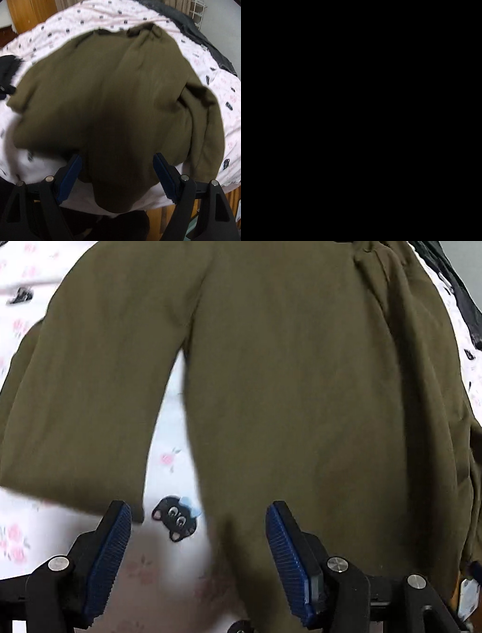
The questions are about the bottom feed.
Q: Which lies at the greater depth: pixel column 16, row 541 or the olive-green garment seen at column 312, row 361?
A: the olive-green garment seen at column 312, row 361
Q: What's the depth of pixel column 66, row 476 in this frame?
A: 160 mm
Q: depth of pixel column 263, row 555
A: 193 mm
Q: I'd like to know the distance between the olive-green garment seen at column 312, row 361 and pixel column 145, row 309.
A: 149 mm
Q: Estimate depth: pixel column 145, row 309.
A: 203 mm
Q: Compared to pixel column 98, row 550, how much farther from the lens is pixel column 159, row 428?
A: 132 mm
